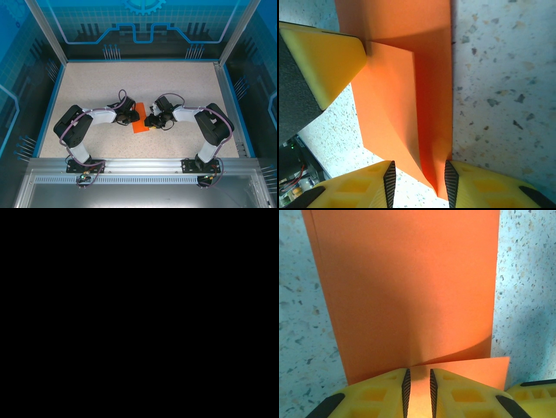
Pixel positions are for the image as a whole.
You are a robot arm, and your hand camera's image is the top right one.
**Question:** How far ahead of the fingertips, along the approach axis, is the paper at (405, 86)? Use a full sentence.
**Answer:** Only counting the approach direction, the paper at (405, 86) is forward of the fingertip plane by 19 mm.

